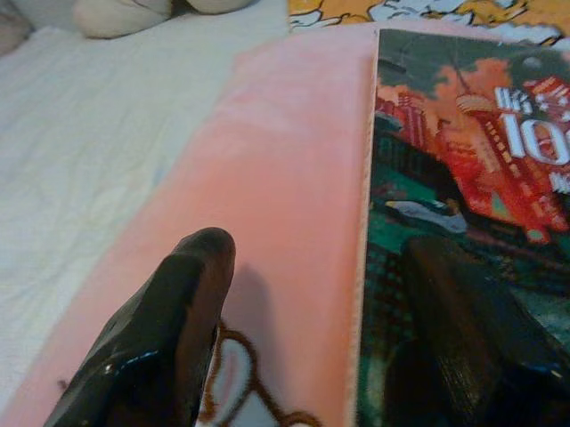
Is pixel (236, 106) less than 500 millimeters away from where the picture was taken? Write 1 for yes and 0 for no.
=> 1
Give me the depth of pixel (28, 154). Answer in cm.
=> 51.2 centimeters
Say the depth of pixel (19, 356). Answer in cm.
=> 26.3 centimeters
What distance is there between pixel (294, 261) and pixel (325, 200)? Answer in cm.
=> 3.2 centimeters
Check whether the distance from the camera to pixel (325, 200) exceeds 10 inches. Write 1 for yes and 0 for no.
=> 0
